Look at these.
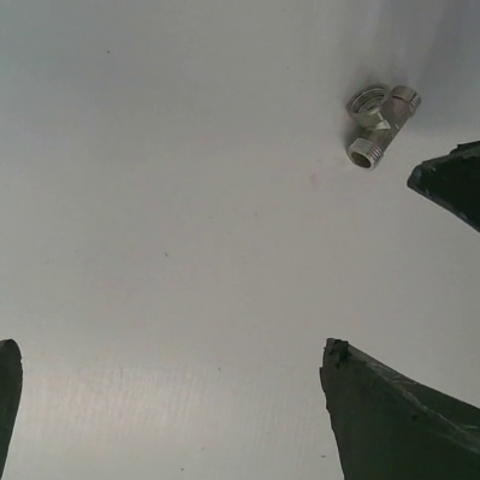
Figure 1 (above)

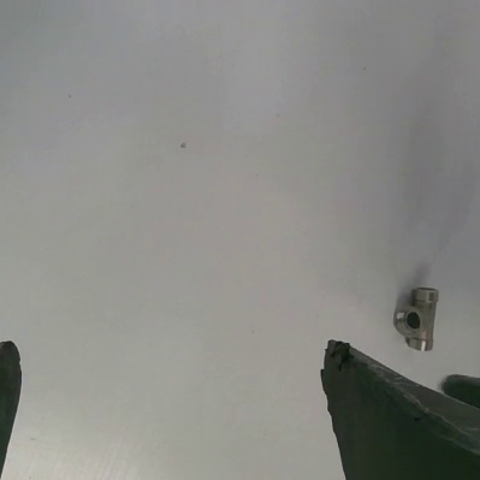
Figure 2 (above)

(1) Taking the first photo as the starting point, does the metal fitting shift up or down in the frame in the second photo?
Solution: Down
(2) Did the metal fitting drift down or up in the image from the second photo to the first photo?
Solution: Up
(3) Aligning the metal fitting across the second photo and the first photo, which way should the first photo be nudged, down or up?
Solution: Down
